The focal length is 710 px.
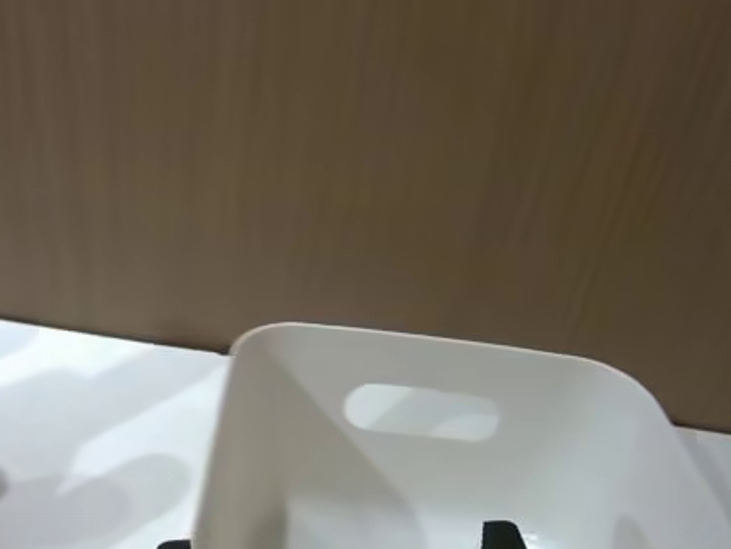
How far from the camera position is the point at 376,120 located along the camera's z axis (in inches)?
16.00

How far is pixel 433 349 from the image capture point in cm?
33.2

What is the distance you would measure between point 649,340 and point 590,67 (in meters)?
0.187

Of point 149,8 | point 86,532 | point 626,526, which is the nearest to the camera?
point 626,526

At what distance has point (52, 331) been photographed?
1.579ft

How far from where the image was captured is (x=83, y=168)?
1.398ft

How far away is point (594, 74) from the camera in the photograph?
1.277 feet

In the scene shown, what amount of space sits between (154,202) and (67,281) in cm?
9.2

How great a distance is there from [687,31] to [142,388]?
1.218ft

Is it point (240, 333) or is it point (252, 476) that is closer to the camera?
point (252, 476)

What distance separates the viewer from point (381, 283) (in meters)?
0.458

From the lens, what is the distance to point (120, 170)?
426mm

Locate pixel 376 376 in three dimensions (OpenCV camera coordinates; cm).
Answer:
(0.5, 4.9, 33.7)

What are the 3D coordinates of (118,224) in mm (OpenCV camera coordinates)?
(-158, -32, 444)

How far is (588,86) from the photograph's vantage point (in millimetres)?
393

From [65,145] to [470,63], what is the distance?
0.789ft

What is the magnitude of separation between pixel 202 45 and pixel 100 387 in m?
0.219

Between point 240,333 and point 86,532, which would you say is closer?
point 86,532

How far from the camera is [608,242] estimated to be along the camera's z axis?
437mm

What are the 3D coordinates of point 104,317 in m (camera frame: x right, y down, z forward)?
(-0.182, 0.030, 0.480)

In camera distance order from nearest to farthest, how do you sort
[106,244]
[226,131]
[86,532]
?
[86,532]
[226,131]
[106,244]

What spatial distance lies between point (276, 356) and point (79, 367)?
0.634ft
